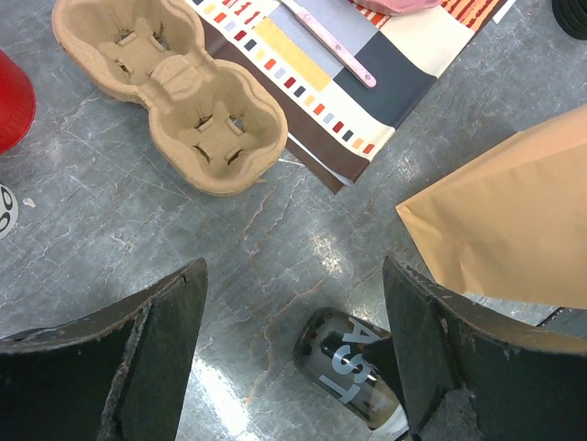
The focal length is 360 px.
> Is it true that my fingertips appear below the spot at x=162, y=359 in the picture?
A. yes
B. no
B. no
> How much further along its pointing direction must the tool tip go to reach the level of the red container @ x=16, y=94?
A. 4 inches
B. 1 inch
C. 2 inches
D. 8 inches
D. 8 inches
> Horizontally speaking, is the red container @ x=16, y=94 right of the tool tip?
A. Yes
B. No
B. No
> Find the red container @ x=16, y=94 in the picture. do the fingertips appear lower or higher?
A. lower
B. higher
A. lower
